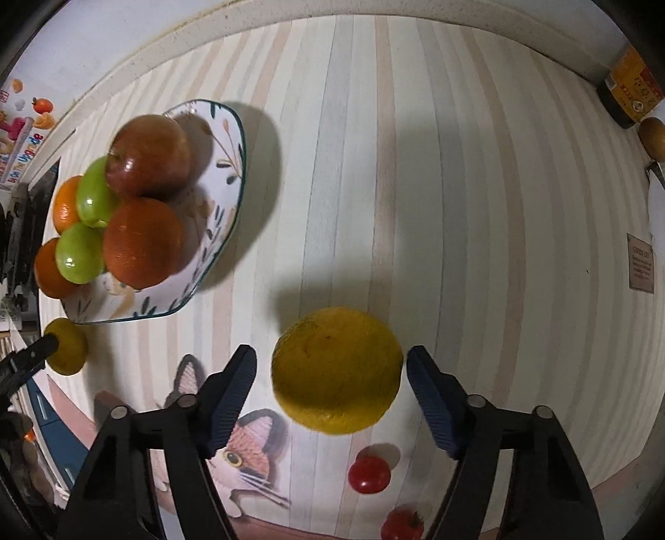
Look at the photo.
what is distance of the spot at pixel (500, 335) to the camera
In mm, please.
125mm
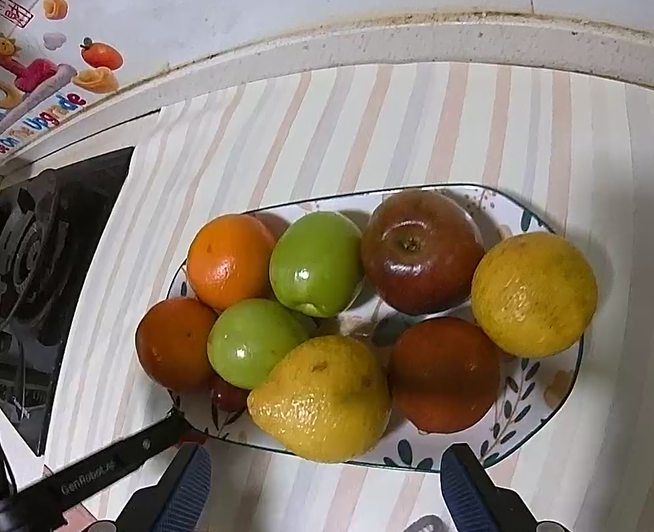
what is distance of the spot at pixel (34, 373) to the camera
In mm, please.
415mm
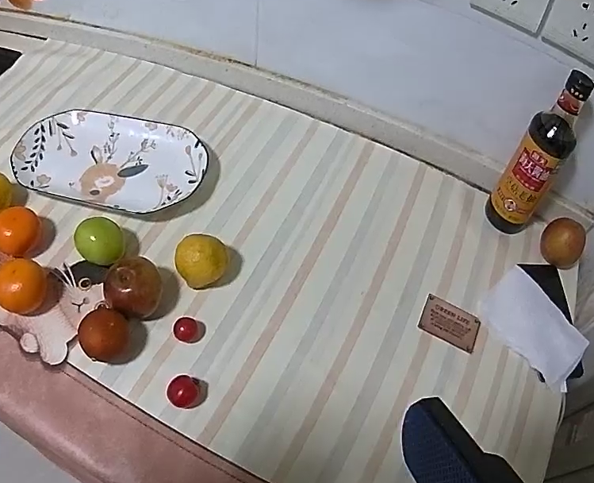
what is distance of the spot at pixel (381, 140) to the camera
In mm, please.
698mm
